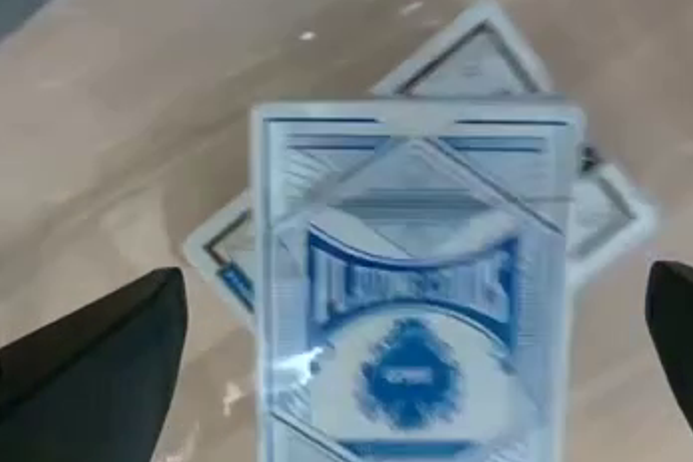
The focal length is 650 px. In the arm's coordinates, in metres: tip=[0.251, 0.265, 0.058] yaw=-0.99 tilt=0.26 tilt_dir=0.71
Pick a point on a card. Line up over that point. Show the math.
Card: pixel (411, 192)
Where the gripper would land: (427, 275)
Gap right in the picture ~ -0.004 m
Gap up in the picture ~ 0.016 m
Picture right, in the arm's axes = (cos(yaw), sin(yaw)) = (cos(-0.99), sin(-0.99)) = (0.549, -0.836)
Picture up, in the arm's axes = (-sin(yaw), cos(yaw)) = (0.836, 0.549)
Move = gap right * picture right + gap up * picture up = -0.004 * (0.549, -0.836) + 0.016 * (0.836, 0.549) = (0.011, 0.012) m
Goal = tip + move = (0.251, 0.265) + (0.011, 0.012) = (0.262, 0.277) m
Length of the move = sqrt(0.011**2 + 0.012**2) = 0.016 m
Already lined up (within 0.02 m)? 0.016 < 0.02, so yes
